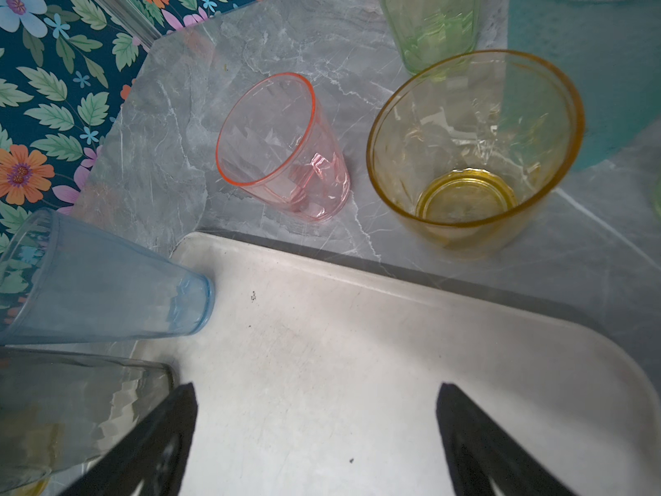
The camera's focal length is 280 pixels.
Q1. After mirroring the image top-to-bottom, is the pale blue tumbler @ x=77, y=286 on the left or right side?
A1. left

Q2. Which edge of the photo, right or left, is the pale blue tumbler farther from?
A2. right

